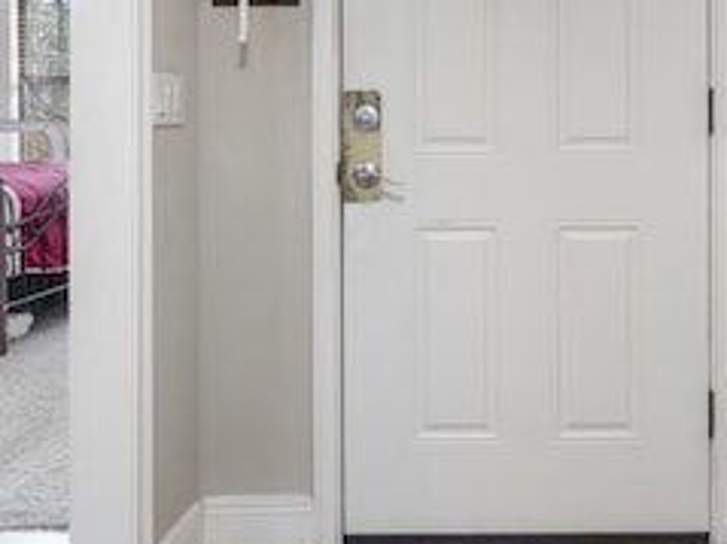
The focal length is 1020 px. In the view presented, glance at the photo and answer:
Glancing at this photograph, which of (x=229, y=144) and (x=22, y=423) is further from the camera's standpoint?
(x=22, y=423)

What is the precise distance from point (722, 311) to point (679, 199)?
301 mm

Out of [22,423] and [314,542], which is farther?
[22,423]

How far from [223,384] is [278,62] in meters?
0.82

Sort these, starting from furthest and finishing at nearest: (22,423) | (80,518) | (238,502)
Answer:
1. (22,423)
2. (238,502)
3. (80,518)

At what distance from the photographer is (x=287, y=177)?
2613mm

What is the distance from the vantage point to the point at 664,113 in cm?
245

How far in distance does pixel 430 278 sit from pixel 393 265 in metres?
0.10

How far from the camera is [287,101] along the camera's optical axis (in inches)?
102

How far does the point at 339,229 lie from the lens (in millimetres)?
2615

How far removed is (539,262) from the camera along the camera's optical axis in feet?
8.41

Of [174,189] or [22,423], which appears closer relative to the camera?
[174,189]

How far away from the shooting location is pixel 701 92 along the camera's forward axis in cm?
243

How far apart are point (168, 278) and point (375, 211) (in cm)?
52

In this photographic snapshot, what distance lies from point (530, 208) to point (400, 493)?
791 millimetres

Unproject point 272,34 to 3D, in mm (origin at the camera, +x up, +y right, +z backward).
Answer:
(596, -222, -2565)

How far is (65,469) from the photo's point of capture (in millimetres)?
3379

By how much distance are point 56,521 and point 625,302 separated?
1604 mm

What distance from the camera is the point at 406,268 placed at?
2613 mm

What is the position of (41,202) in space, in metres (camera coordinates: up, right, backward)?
(0.37, -1.54, -5.31)

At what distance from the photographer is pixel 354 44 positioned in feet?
8.36

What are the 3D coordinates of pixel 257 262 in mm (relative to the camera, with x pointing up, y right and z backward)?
(31, -253, -2646)

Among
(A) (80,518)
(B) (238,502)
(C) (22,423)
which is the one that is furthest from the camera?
(C) (22,423)
